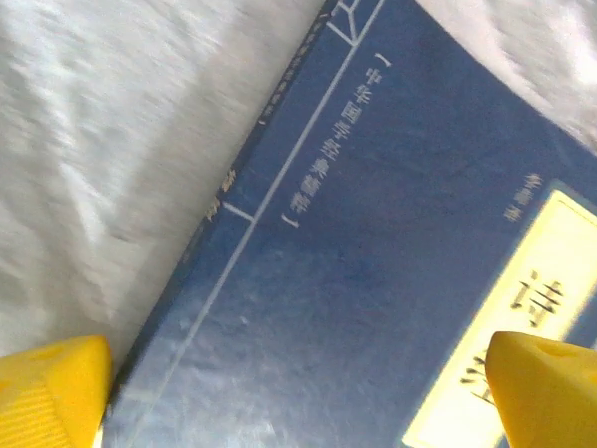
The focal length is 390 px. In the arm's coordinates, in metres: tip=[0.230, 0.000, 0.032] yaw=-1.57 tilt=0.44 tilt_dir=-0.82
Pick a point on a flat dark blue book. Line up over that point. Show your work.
Flat dark blue book: pixel (386, 228)
Where the gripper would land: (288, 343)
Offset right in the picture ≈ 0.027 m
Offset up in the picture ≈ 0.028 m
Picture right, in the arm's axes = (cos(yaw), sin(yaw)) = (cos(-1.57), sin(-1.57)) = (0.001, -1.000)
Picture up, in the arm's axes = (-sin(yaw), cos(yaw)) = (1.000, 0.001)
Move = offset right × picture right + offset up × picture up = 0.027 × (0.001, -1.000) + 0.028 × (1.000, 0.001) = (0.028, -0.027) m
Target = tip + move = (0.230, 0.000) + (0.028, -0.027) = (0.258, -0.027) m
Length of the move = √(0.028² + (-0.027)²) = 0.039 m
Lined up already (within 0.02 m)? 0.039 ≥ 0.02, so no
